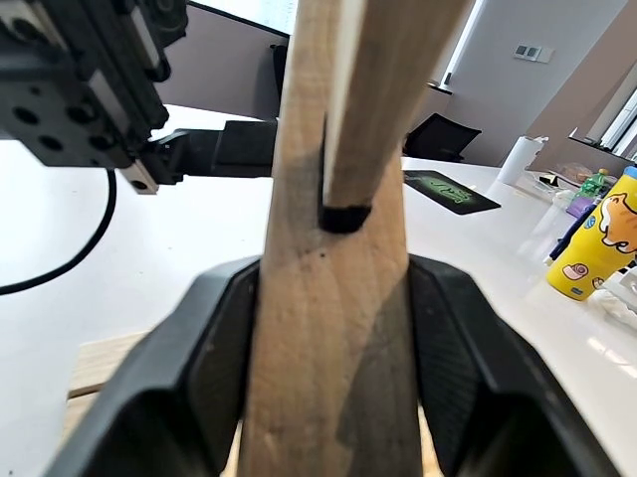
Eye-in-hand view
Need the closer of pixel (426, 370) and pixel (425, 165) to the camera.
=> Pixel (426, 370), it seems.
What's the camera's distance to pixel (248, 414)?
=> I'd say 7.1 centimeters.
How far is pixel (39, 360) from pixel (426, 370)?
=> Approximately 24.2 centimeters.
